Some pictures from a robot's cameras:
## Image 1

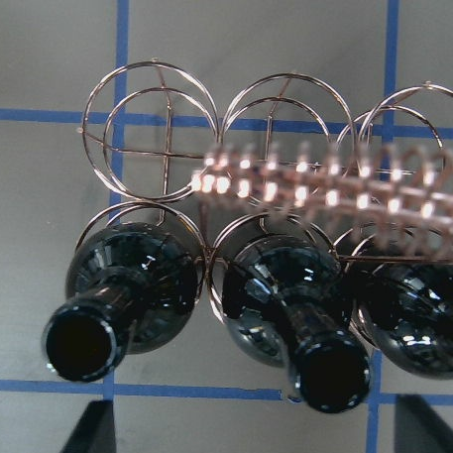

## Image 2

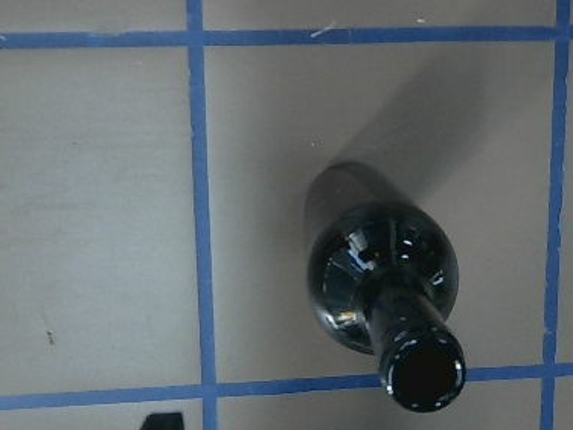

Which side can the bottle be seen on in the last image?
right
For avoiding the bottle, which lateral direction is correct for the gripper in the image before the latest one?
right
